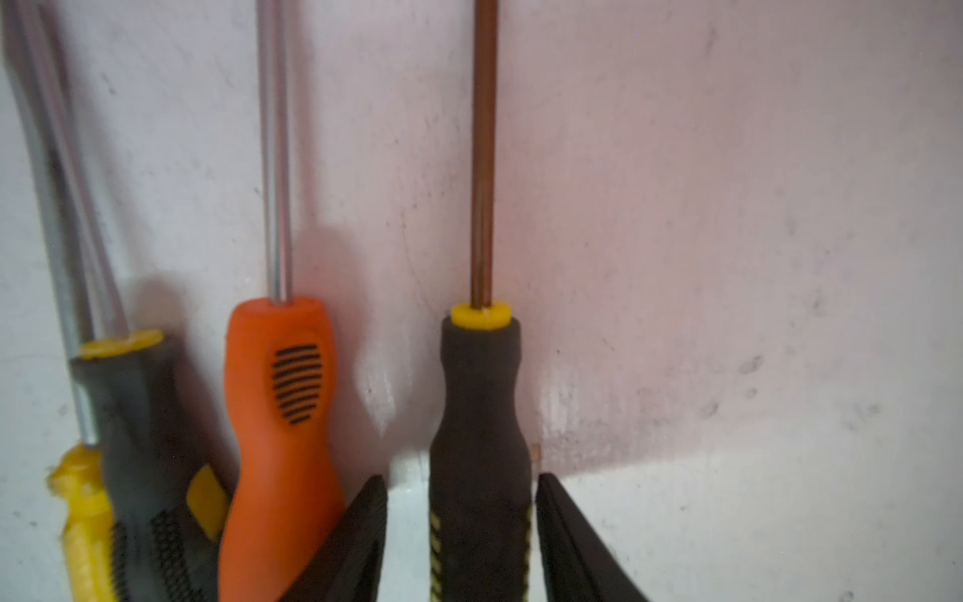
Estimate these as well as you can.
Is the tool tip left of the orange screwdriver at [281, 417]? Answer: Nope
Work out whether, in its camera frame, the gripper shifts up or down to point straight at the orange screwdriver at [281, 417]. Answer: up
